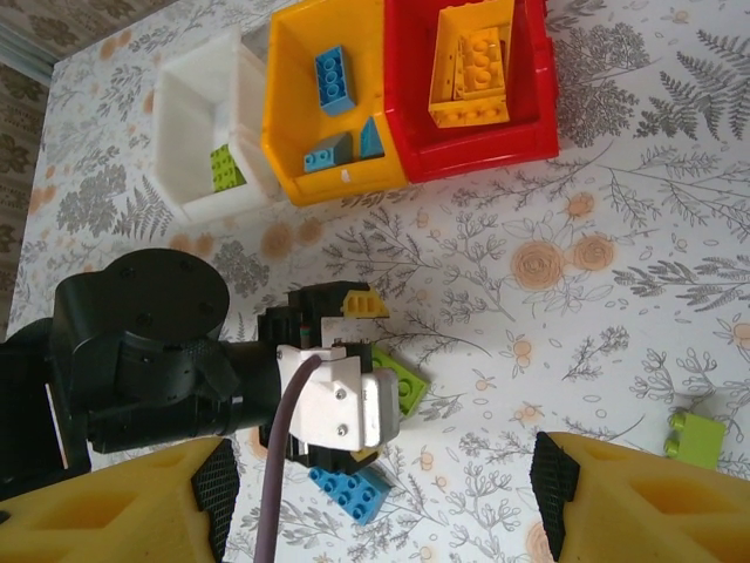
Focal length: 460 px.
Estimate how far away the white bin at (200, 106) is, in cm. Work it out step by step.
Physical size ≈ 18.2 cm
Edge pixels: (197, 48), (220, 217)
Size in pixels = sqrt((220 - 197)^2 + (217 - 48)^2) = 171 px
Distance from the camera = focal length * physical size / size in pixels = 460 * 18.2 / 171 = 49.0 cm
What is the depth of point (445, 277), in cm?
38.7
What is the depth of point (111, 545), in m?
0.055
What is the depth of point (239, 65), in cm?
44.3
